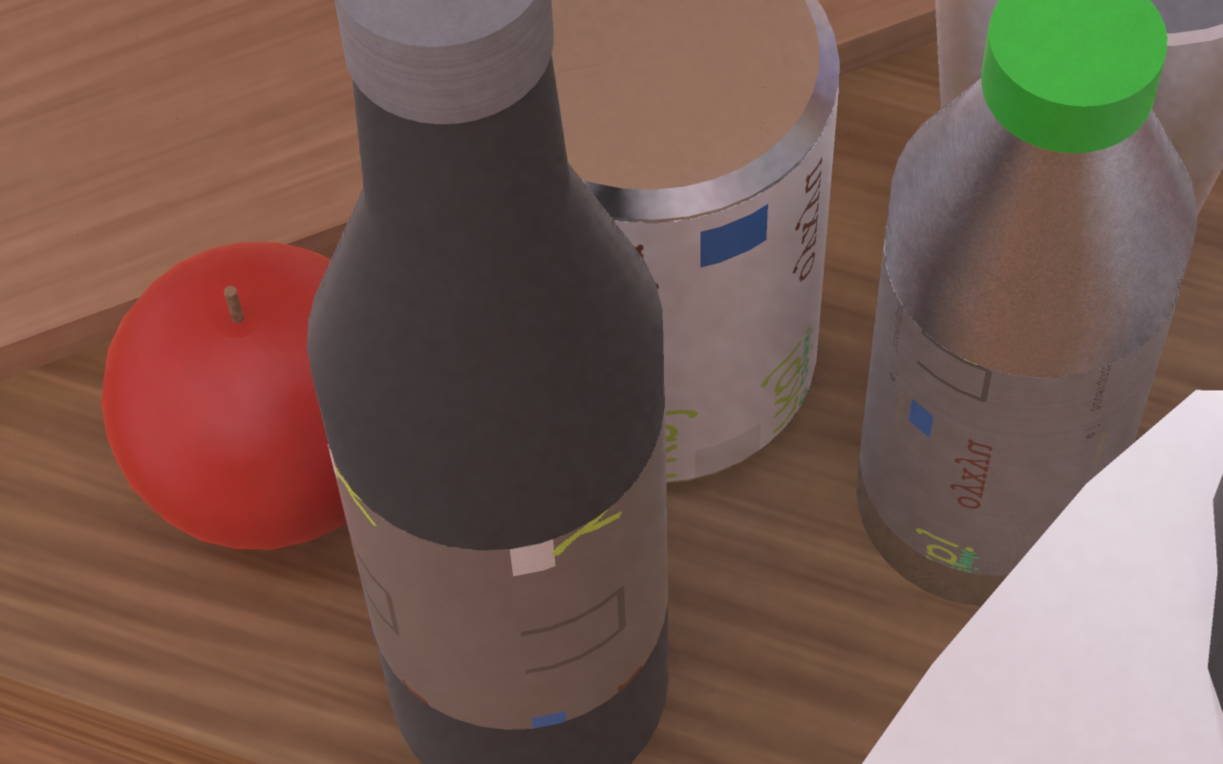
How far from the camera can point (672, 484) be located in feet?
1.856

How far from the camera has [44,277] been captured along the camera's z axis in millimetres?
584

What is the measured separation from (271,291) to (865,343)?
0.143m

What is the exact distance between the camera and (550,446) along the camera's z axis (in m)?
0.407

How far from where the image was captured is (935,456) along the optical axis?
503 mm

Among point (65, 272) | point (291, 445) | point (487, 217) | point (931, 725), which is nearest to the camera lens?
point (931, 725)

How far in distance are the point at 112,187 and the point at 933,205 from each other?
22.6cm

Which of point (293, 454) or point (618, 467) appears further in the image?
point (293, 454)

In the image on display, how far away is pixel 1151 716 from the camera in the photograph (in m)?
0.176

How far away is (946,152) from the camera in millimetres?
453

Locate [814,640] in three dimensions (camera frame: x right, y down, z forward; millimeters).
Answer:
(44, 56, 545)

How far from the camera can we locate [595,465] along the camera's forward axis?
0.417 m

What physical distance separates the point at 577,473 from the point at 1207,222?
0.793 ft

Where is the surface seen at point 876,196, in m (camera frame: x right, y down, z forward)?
(0.064, -0.045, 0.606)

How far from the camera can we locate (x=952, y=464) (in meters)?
0.502

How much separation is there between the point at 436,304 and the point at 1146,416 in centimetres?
23.8

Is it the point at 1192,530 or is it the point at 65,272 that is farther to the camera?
the point at 65,272

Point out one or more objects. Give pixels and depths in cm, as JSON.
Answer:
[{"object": "bottle", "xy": [493, 400], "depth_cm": 39.8}]
